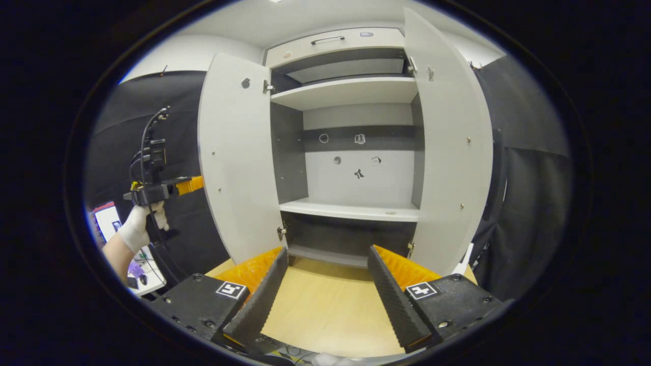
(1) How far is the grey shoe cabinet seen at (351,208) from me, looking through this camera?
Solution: 58.1 centimeters
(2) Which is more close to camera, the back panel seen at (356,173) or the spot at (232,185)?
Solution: the spot at (232,185)
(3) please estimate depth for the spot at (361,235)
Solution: 67.8 centimeters
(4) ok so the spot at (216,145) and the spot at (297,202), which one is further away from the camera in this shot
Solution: the spot at (297,202)
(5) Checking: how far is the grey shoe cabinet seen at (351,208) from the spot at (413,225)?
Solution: 23.1 centimeters
